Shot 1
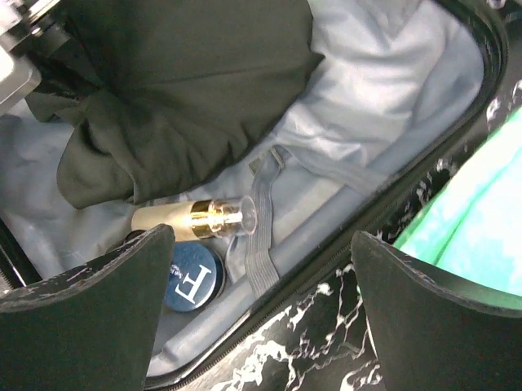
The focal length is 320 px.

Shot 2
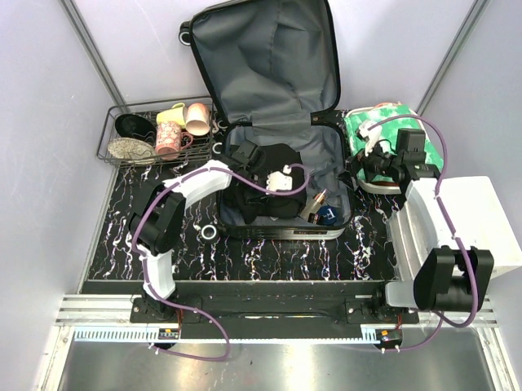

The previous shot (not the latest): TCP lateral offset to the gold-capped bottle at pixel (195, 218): 6cm to the left
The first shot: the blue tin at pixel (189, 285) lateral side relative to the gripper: Left
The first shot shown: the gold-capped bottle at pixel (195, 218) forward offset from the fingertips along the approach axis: 9cm
